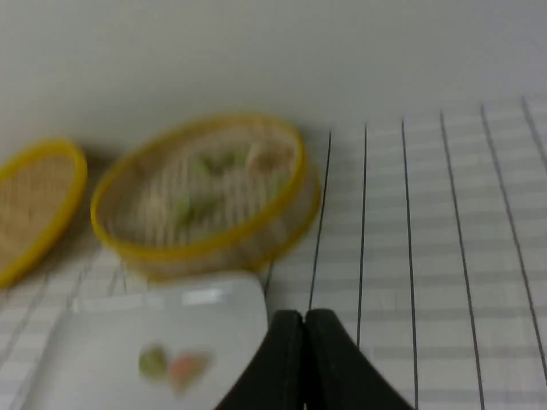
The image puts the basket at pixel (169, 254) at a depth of 503mm.
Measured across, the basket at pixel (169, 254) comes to 255mm.
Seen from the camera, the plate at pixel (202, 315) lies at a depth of 496mm.
